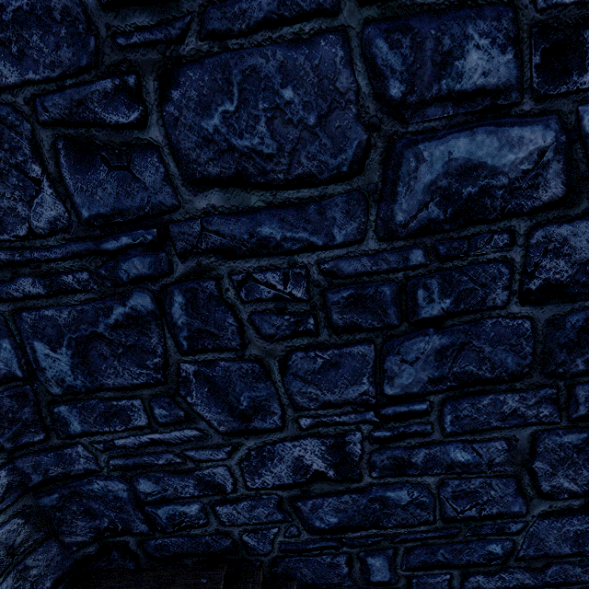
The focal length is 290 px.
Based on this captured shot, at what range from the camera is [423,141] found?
1.77m

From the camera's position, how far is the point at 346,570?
3045 mm

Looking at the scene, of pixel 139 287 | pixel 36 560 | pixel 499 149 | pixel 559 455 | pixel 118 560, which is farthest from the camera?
pixel 118 560

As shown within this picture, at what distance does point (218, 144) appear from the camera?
1.81 meters

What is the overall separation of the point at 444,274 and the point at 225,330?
5.27 feet

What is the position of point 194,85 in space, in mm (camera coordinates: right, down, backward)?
(-581, -1219, -1715)

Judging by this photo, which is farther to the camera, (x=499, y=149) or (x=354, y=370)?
(x=354, y=370)

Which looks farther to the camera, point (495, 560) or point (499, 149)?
point (495, 560)

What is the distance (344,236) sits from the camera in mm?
1961

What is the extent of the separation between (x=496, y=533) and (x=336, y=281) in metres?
2.96

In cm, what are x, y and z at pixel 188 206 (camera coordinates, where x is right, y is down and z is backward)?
(-70, -58, -194)

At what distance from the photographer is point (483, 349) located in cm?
219

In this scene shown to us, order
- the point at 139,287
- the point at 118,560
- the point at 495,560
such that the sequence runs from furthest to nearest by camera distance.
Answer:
the point at 118,560 → the point at 495,560 → the point at 139,287

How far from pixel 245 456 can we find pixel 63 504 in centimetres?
186

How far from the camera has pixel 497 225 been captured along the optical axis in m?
1.91

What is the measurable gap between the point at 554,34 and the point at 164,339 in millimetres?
3035

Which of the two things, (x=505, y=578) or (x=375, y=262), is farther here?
(x=505, y=578)

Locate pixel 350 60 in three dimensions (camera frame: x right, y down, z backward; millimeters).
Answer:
(312, -1313, -1650)

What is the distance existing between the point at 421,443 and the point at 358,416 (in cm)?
60

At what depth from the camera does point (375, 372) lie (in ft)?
7.49

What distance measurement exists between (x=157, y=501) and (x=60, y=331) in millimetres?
1846

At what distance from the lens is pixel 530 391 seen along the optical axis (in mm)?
2291

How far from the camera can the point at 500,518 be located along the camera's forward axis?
273 centimetres
